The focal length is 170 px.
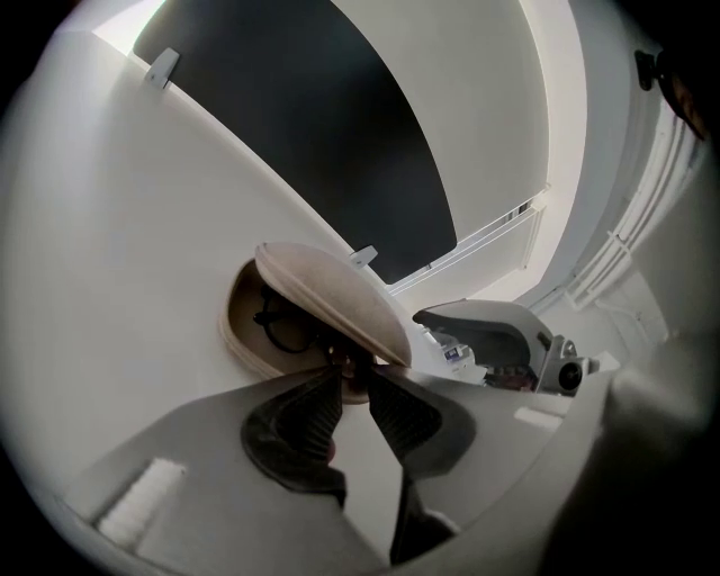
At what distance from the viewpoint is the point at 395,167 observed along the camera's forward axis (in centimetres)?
25.8

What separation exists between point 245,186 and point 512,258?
1584 mm

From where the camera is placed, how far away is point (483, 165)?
45.7cm

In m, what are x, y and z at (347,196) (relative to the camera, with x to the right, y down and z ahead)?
(-0.024, -0.161, 0.286)

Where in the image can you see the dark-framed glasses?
[280,327]

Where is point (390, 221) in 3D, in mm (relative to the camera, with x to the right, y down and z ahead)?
(65, -135, 342)

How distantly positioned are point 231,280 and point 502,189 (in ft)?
3.044

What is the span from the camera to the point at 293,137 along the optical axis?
19.5cm

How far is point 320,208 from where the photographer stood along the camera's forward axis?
0.965 ft

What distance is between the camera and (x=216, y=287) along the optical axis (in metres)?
0.106

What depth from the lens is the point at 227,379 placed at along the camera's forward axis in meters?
0.084

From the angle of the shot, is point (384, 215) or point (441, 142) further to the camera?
point (441, 142)

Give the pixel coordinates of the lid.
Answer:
[336,299]

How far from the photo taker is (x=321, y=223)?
1.060 feet

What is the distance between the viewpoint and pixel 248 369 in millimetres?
99

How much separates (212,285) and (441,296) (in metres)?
1.260

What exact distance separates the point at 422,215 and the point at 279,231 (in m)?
0.289

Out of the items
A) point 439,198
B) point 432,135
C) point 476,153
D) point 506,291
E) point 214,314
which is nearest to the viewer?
point 214,314

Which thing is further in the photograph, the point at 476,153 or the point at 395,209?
the point at 476,153
